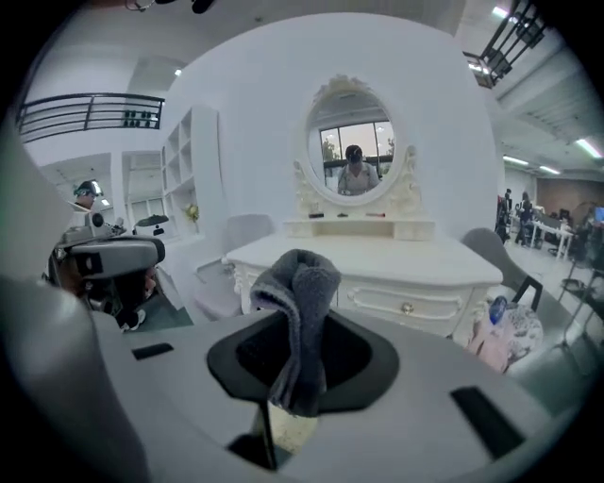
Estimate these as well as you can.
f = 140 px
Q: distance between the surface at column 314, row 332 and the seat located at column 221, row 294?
0.96 m
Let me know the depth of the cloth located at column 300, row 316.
0.09 m
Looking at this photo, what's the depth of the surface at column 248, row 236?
1.05 m
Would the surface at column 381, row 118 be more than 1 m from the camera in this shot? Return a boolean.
false
